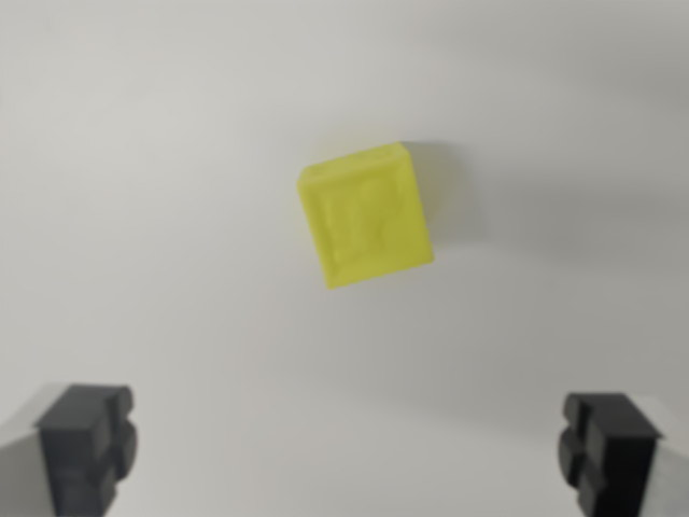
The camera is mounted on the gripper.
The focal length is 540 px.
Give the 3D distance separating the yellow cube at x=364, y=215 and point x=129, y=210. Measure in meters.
roughly 0.140 m
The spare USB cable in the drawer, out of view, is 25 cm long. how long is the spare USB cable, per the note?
25 cm
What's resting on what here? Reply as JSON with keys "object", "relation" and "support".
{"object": "yellow cube", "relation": "on", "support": "white surface"}
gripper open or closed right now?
Open
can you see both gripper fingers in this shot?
Yes, both fingers are visible at the lower edges.
